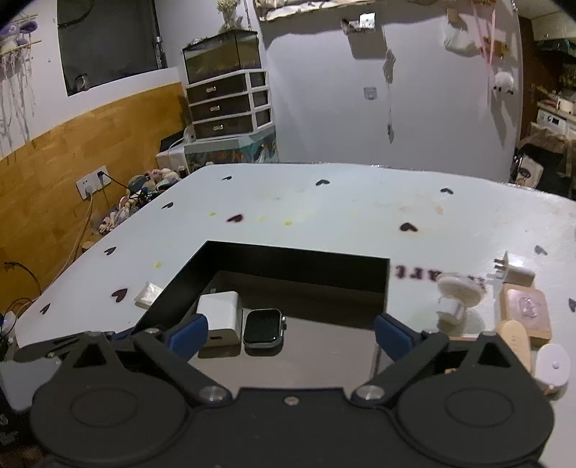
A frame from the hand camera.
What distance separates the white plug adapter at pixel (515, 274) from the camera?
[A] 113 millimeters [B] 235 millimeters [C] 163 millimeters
B
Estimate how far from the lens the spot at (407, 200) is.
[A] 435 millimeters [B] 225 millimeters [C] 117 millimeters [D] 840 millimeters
A
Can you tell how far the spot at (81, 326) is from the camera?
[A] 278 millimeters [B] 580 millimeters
A
